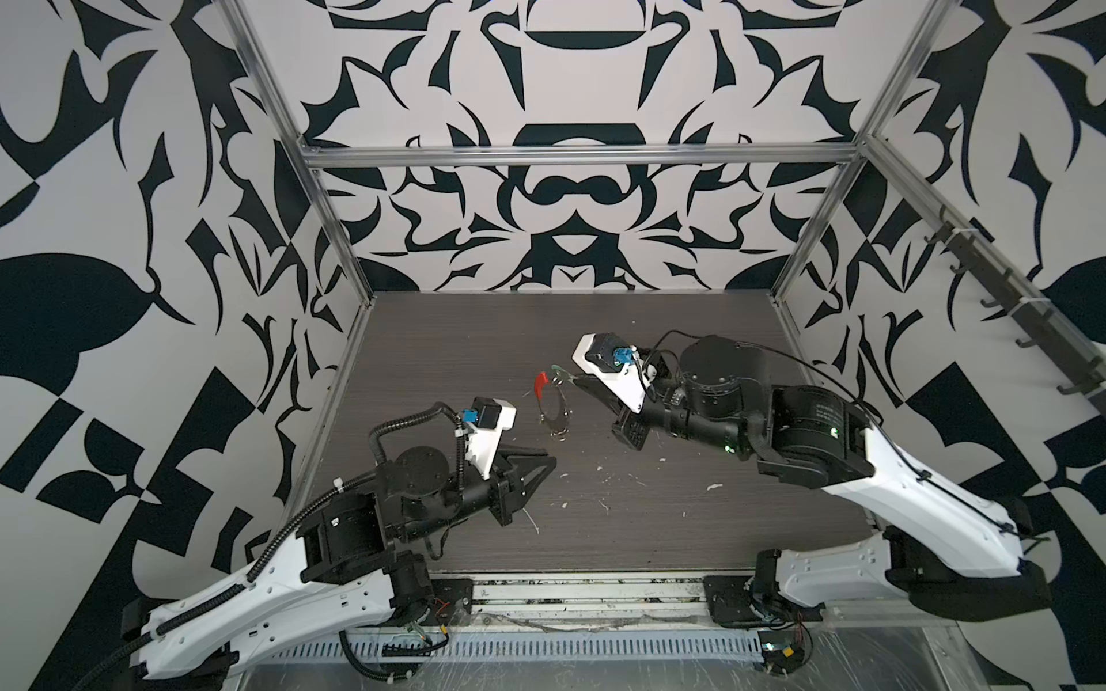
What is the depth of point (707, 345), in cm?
38.1
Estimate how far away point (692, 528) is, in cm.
83.4
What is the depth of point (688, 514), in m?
0.846
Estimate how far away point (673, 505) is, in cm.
85.8
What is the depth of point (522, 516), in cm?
85.0
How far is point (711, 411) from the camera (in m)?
0.384
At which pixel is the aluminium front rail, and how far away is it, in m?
(668, 595), 0.765 m
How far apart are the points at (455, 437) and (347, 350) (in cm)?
81.2
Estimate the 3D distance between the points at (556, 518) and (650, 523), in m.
0.181
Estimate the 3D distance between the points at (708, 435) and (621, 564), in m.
0.491
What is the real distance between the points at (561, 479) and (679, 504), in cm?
23.7
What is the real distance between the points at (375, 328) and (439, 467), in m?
0.852
